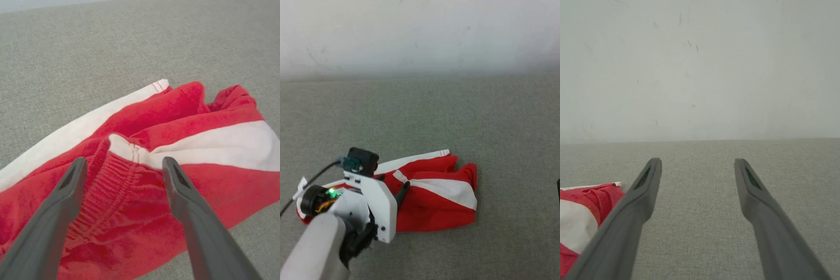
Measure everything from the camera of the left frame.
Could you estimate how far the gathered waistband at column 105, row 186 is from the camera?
11.1 centimeters

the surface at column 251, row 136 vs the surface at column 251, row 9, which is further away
the surface at column 251, row 9

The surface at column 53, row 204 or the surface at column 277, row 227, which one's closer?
the surface at column 53, row 204

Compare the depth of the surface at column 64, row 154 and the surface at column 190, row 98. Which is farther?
the surface at column 190, row 98

